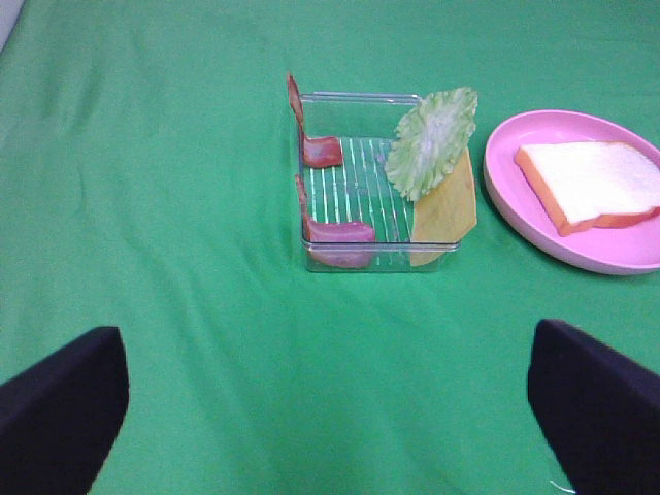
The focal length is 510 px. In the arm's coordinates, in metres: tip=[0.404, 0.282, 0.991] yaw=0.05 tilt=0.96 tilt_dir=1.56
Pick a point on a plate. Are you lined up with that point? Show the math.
Plate: pixel (613, 252)
Going straight down, the gripper lands at: (278, 494)
Offset right in the image ≈ 0.299 m
Offset up in the image ≈ 0.206 m
Image right, in the arm's axes = (cos(yaw), sin(yaw)) = (cos(0.05), sin(0.05)) = (0.999, 0.050)
Image up, in the arm's axes = (-sin(yaw), cos(yaw)) = (-0.050, 0.999)
Move = offset right * image right + offset up * image up = 0.299 * (0.999, 0.050) + 0.206 * (-0.050, 0.999) = (0.288, 0.221) m
Target = tip + move = (0.404, 0.282) + (0.288, 0.221) = (0.692, 0.503) m
Distance to move = sqrt(0.288^2 + 0.221^2) = 0.363 m
Lined up (within 0.02 m)? 0.363 >= 0.02, so no
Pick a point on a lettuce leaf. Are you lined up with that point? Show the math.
Lettuce leaf: pixel (434, 131)
Going straight down, the gripper lands at: (278, 494)
Offset right in the image ≈ 0.128 m
Offset up in the image ≈ 0.305 m
Image right, in the arm's axes = (cos(yaw), sin(yaw)) = (cos(0.05), sin(0.05)) = (0.999, 0.050)
Image up, in the arm's axes = (-sin(yaw), cos(yaw)) = (-0.050, 0.999)
Move = offset right * image right + offset up * image up = 0.128 * (0.999, 0.050) + 0.305 * (-0.050, 0.999) = (0.113, 0.311) m
Target = tip + move = (0.404, 0.282) + (0.113, 0.311) = (0.517, 0.593) m
Distance to move = sqrt(0.113^2 + 0.311^2) = 0.331 m
Lined up (within 0.02 m)? 0.331 >= 0.02, so no
